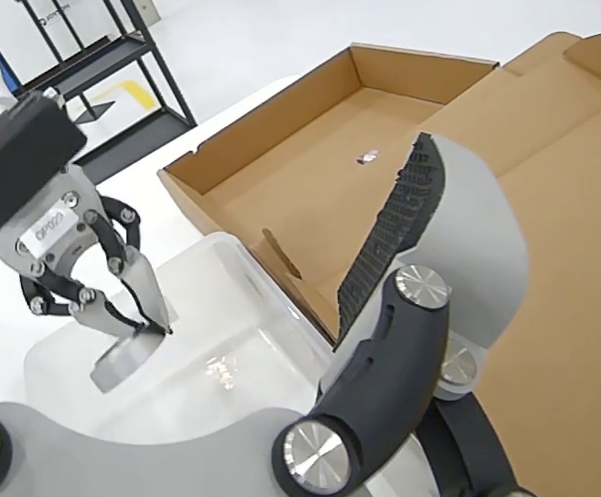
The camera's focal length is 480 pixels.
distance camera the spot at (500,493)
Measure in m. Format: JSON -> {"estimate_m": 0.086}
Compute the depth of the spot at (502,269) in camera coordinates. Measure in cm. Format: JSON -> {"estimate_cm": 9.2}
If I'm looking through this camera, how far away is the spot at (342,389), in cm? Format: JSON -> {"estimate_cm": 7.8}
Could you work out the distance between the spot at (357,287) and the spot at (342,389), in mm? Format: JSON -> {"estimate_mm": 30}
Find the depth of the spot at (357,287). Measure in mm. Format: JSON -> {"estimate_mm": 105}
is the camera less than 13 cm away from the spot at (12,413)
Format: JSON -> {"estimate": true}
